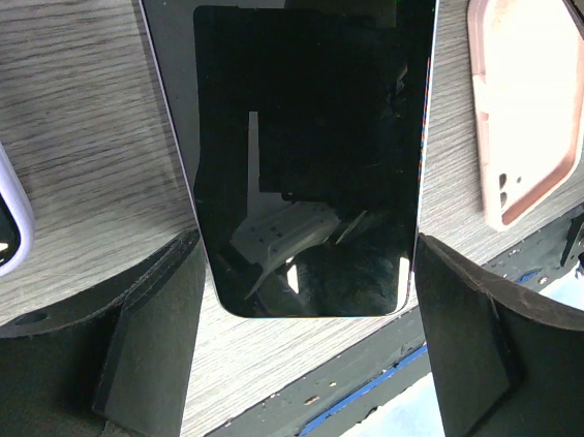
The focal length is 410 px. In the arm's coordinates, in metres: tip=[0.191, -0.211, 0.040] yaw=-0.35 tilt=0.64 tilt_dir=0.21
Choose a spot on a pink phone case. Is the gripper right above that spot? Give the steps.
Pink phone case: pixel (531, 62)
Going straight down, the gripper lands at: (311, 240)
Offset right in the picture ≈ 0.155 m
Offset up in the picture ≈ 0.041 m
Picture right, in the arm's axes = (cos(yaw), sin(yaw)) = (cos(-0.35), sin(-0.35)) = (0.939, -0.343)
Picture up, in the arm's axes = (-sin(yaw), cos(yaw)) = (0.343, 0.939)
Move = offset right · picture right + offset up · picture up = 0.155 · (0.939, -0.343) + 0.041 · (0.343, 0.939) = (0.160, -0.015) m
Target = tip + move = (0.191, -0.211) + (0.160, -0.015) = (0.351, -0.226) m
Length of the move = √(0.160² + (-0.015)²) = 0.161 m
Lined up (within 0.02 m)? 0.161 ≥ 0.02, so no
